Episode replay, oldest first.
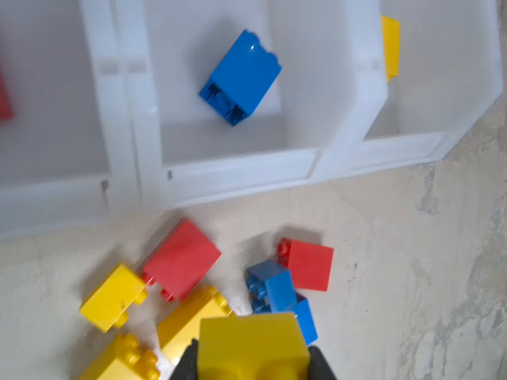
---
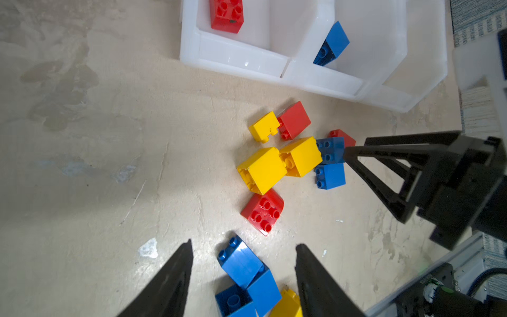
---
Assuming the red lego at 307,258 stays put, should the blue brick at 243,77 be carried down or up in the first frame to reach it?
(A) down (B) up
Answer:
A
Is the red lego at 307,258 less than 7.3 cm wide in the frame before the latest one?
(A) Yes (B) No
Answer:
A
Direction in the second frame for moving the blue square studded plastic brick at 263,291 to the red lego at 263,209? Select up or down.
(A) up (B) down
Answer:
A
